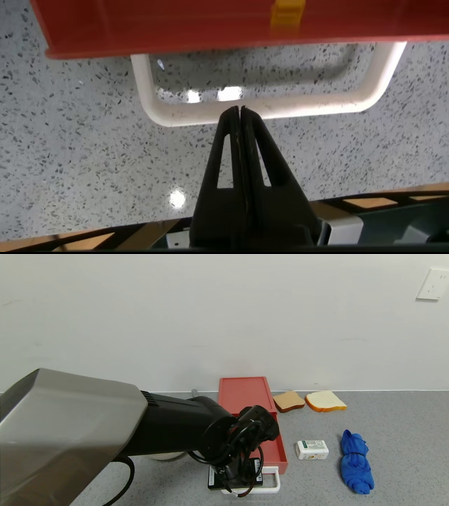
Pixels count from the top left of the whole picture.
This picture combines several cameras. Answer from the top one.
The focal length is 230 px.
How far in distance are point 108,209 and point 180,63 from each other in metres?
0.151

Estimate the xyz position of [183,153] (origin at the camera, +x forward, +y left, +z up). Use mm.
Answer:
(186, 30, -23)

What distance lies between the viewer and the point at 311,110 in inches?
5.56

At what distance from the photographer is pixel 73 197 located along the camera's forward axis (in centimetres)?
19.3

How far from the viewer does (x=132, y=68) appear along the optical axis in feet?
0.477

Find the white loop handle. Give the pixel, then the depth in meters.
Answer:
[273,105], 0.140 meters

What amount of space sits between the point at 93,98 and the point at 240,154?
0.113 metres

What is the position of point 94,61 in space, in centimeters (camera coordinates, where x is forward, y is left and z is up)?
(13.9, 7.8, 4.0)

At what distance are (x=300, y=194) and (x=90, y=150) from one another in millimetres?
158

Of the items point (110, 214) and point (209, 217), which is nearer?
point (209, 217)

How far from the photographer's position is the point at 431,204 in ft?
1.113

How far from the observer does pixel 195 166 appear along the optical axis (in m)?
0.195

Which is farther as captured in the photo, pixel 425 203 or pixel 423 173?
pixel 425 203

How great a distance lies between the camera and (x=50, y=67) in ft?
0.450

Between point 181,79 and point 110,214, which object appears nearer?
point 181,79

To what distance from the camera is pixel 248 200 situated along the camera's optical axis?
0.080m

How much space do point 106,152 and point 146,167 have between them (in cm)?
3.3

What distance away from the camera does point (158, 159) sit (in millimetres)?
185
